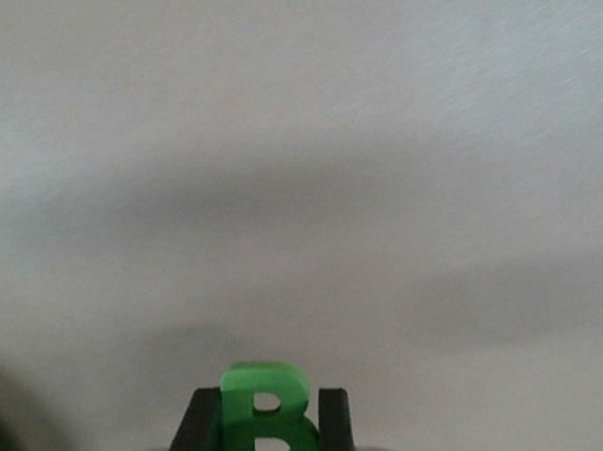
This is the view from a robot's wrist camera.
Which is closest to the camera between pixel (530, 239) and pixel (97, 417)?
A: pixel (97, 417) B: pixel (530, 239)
B
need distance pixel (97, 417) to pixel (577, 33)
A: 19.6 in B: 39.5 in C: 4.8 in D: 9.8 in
D
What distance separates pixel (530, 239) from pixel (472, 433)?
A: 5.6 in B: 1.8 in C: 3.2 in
C
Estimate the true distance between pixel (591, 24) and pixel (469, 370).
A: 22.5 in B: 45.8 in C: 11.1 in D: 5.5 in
D
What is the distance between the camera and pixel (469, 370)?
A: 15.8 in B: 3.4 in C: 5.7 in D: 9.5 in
D
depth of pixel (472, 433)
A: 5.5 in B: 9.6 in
B
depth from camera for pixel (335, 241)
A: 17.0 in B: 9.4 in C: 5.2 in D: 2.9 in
B
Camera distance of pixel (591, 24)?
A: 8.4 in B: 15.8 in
A
